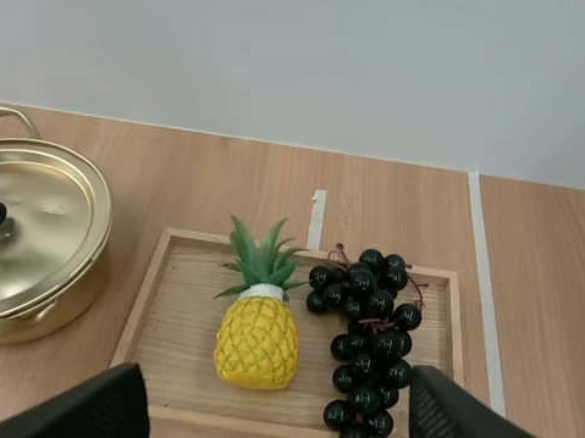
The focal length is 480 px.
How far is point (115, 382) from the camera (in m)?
0.10
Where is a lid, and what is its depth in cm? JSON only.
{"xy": [53, 192], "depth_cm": 35.9}
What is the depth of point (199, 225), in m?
0.45
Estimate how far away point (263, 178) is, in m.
0.49
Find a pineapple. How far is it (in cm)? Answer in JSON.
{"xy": [257, 353], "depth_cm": 31.4}
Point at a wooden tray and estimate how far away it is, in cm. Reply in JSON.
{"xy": [175, 319], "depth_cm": 38.1}
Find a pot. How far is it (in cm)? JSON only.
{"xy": [26, 215], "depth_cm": 34.2}
